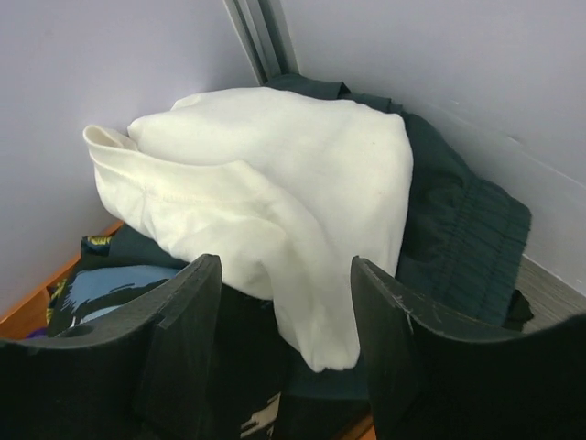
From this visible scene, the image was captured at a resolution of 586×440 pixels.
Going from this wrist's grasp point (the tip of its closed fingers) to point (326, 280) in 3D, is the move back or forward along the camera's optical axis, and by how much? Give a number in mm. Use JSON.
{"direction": "forward", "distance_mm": 31}

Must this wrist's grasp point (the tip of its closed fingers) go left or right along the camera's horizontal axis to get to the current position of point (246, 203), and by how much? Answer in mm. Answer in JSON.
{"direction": "left", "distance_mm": 22}

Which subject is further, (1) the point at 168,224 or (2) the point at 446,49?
(1) the point at 168,224

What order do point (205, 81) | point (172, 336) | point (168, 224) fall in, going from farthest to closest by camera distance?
point (205, 81) > point (168, 224) > point (172, 336)

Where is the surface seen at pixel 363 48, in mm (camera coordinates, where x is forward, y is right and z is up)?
(240, 47, 117)

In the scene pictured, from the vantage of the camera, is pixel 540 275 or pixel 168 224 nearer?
pixel 168 224

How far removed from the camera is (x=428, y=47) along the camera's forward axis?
0.197m

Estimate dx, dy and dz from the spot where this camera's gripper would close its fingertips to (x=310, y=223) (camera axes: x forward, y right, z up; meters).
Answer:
(0.032, 0.012, 0.018)

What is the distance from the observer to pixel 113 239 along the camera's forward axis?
0.926 ft

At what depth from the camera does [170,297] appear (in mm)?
99

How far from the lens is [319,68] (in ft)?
0.987

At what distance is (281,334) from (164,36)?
226 mm

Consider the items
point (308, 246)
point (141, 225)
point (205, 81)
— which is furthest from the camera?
point (205, 81)

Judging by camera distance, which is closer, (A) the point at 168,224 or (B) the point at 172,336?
(B) the point at 172,336

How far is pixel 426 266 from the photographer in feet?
0.626

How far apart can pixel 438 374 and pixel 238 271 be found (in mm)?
125

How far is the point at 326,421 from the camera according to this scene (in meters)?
0.208

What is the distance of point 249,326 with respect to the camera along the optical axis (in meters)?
0.178

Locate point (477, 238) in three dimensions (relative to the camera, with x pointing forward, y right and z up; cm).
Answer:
(19.5, 10.0, -0.9)

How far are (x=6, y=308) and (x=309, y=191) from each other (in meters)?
0.296

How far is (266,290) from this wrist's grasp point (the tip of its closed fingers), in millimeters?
37

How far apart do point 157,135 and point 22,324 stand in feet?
0.694

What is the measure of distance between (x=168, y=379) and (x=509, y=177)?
0.224 meters

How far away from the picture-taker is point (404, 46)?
0.211 metres

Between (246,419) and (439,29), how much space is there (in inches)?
8.49

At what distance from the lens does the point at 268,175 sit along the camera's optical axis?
0.204m

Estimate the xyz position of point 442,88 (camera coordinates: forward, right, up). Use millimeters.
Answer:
(212, 89, 79)
